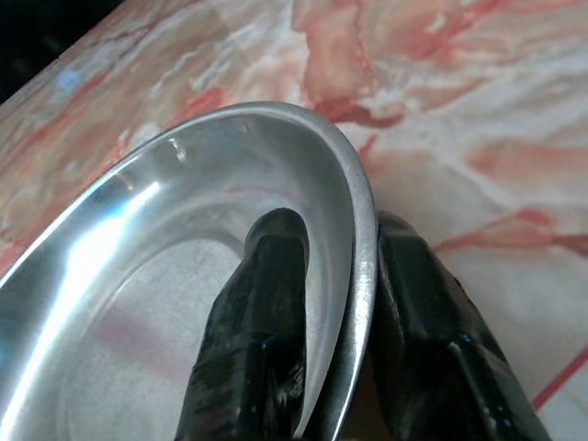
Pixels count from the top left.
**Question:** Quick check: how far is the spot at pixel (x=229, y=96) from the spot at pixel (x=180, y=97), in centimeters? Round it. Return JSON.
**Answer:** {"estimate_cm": 7}

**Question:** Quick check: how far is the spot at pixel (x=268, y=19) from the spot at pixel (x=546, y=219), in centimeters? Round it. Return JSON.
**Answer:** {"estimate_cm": 30}

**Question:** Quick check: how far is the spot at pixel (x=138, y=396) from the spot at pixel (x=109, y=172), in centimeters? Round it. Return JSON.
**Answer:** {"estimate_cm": 11}

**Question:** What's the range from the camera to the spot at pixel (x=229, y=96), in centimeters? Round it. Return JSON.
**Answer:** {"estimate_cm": 27}

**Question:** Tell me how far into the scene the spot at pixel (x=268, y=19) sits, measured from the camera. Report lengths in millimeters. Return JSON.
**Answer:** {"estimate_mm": 326}

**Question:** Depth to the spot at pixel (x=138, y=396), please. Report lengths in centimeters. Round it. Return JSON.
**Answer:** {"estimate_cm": 14}

